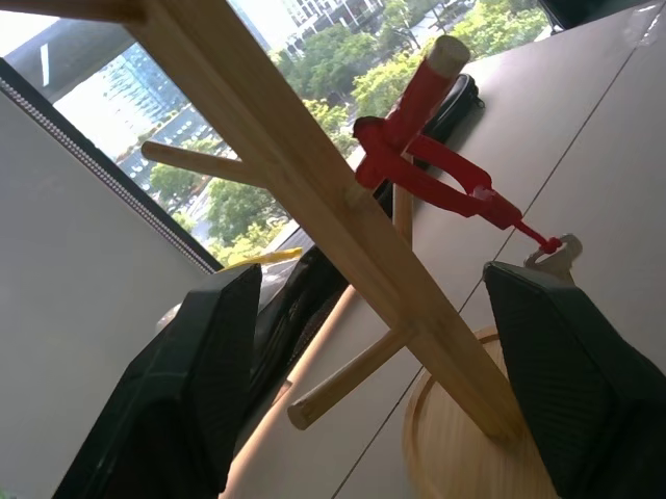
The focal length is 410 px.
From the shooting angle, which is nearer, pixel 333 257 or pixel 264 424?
pixel 333 257

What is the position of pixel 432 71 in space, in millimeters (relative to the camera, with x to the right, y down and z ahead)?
(25, -45, 102)

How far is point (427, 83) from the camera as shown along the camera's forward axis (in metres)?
0.10

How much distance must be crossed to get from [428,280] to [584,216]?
190 mm

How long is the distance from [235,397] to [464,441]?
0.19 metres

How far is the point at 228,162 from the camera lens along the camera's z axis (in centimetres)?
16.5

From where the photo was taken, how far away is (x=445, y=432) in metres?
0.24

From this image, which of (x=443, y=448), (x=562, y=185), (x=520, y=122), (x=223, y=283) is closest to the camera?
(x=223, y=283)

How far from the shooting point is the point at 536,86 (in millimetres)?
510

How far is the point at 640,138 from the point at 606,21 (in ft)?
0.99

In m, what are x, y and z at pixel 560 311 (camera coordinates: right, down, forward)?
(0.040, 0.011, 0.072)

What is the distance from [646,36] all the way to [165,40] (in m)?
0.51

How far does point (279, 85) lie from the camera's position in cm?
13.7

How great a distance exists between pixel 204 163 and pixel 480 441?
0.20 metres

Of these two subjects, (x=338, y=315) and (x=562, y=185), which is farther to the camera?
(x=338, y=315)

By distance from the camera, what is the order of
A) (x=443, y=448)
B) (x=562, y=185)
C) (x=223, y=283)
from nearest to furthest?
(x=223, y=283) < (x=443, y=448) < (x=562, y=185)

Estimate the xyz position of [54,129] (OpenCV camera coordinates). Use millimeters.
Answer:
(-517, -226, 750)

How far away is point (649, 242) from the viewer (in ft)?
0.81

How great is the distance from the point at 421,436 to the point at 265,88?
0.21m

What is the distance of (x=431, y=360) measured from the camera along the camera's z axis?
0.19 meters

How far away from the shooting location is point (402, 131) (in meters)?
0.12

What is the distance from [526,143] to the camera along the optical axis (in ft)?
1.40

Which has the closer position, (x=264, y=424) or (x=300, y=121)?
(x=300, y=121)
